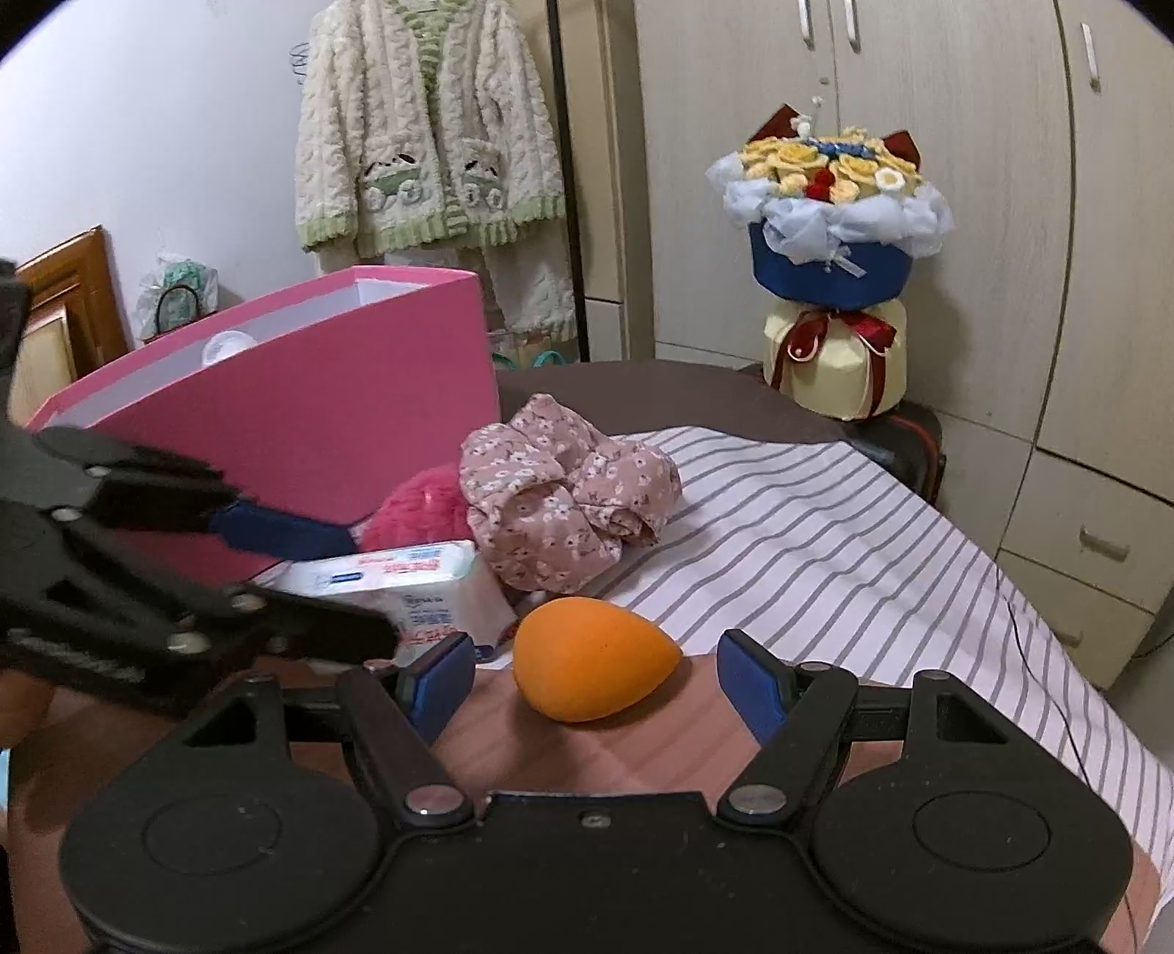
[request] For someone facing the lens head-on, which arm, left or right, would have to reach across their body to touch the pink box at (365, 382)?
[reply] Left.
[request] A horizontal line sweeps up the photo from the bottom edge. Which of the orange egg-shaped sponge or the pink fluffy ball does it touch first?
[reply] The orange egg-shaped sponge.
